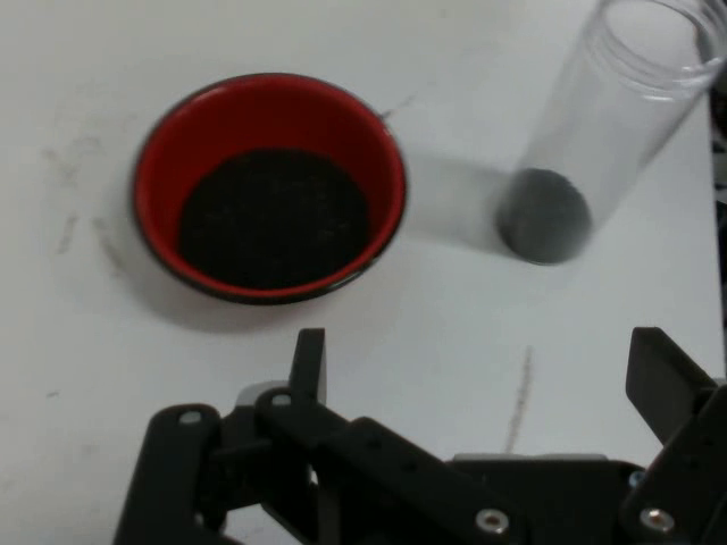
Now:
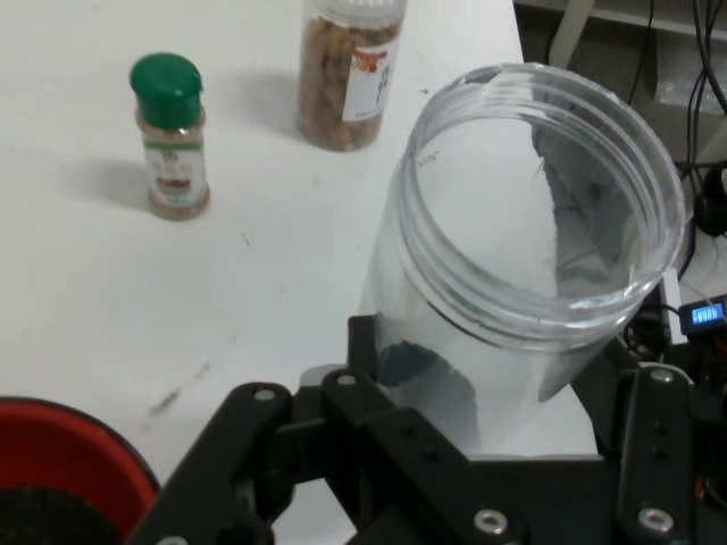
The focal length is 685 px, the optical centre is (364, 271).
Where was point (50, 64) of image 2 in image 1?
out of view
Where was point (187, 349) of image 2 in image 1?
[394, 85]
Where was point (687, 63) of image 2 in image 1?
out of view
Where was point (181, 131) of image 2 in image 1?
out of view
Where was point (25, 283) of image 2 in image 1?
[276, 26]
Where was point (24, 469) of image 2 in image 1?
[293, 135]
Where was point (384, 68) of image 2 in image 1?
out of view
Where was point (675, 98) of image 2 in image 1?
out of view
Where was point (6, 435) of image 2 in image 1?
[288, 103]
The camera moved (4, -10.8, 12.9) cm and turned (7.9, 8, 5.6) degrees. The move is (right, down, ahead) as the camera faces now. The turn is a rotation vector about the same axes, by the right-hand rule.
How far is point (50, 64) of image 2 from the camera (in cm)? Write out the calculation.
Match in image 1: out of view, so can't triangulate
Estimated depth ≈ 49.3 cm
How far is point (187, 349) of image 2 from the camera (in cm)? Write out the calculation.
Match in image 1: (394, 85)
Lens distortion: small
With the camera's turn undone = (394, 85) rotated by (-7.9, -8, -5.6) degrees = (285, 185)
Disparity in y = 185 − 349 = -164 px
Pixels from centre = 185 − 271 = -86 px
Depth = (focal length × move down − pixels from centre × move ahead) ÷ disparity = (685 × (-10.8) − (-86) × 12.9) ÷ (-164) = (-7398 − (-1109.4)) ÷ (-164) = -6288.6 ÷ (-164) = 38.3 cm
